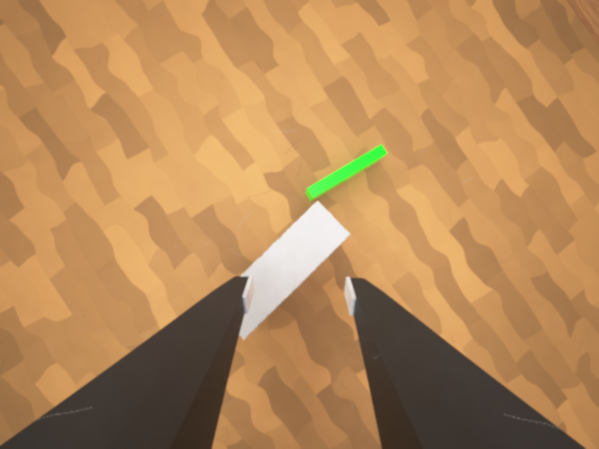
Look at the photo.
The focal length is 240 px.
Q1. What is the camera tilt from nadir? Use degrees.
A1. 3

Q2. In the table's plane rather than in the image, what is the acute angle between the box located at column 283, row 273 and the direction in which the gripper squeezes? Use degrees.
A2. 45

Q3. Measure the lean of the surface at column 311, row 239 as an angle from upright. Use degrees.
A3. 90

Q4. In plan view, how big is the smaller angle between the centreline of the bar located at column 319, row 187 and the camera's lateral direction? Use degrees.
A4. 31

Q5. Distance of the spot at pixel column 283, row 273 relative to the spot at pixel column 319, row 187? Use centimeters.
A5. 7

